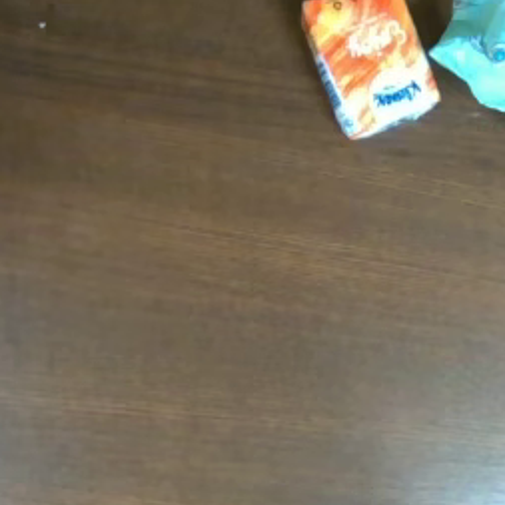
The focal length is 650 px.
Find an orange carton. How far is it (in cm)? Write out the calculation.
Pixel: (360, 28)
Edge pixels: (319, 73), (415, 38)
Size in the image = sqrt((415 - 319)^2 + (73 - 38)^2) = 102 px
Real size: about 5.4 cm
Depth = focal length * real size / size in the image = 650 * 5.4 / 102 = 34.4 cm
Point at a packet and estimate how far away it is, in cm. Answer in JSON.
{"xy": [502, 44], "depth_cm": 33.7}
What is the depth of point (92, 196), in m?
0.358
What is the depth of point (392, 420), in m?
0.400
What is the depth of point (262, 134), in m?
0.367
